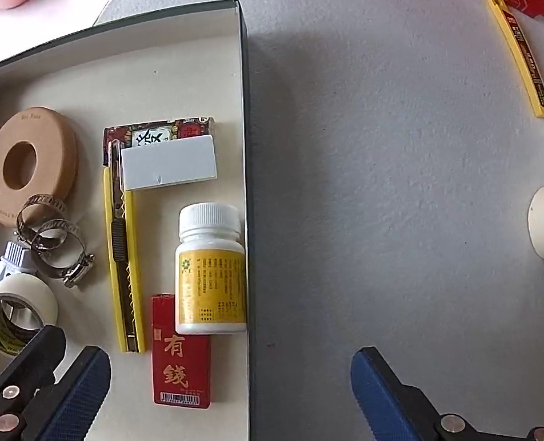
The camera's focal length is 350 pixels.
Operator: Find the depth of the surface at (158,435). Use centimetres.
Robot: Roughly 19.0 cm.
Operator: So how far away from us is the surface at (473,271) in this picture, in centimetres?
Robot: I'd say 18.9 cm.
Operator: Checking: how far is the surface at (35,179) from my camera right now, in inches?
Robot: 7.2 in.
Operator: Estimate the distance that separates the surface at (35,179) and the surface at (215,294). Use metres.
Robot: They're about 0.139 m apart.
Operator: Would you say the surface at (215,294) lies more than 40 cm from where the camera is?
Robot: no
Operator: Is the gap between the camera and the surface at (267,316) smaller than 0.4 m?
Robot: yes
